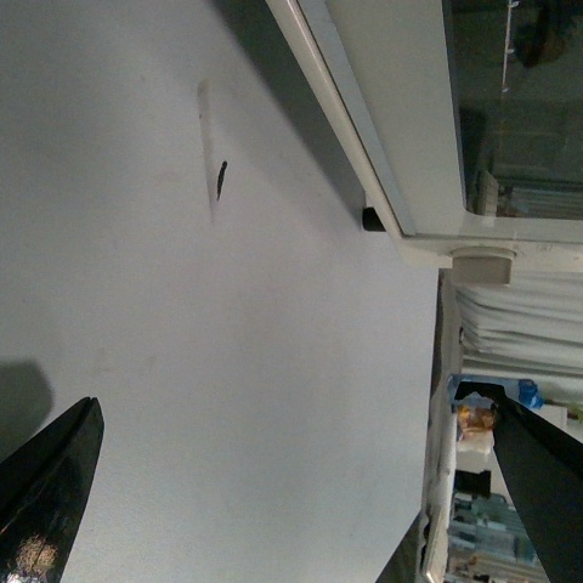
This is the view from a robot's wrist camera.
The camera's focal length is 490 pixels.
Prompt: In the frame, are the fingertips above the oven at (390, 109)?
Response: no

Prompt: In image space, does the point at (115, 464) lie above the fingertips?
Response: no

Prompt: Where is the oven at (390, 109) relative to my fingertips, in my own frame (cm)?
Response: 4.1 cm to the right / 4.3 cm up / 9.6 cm forward

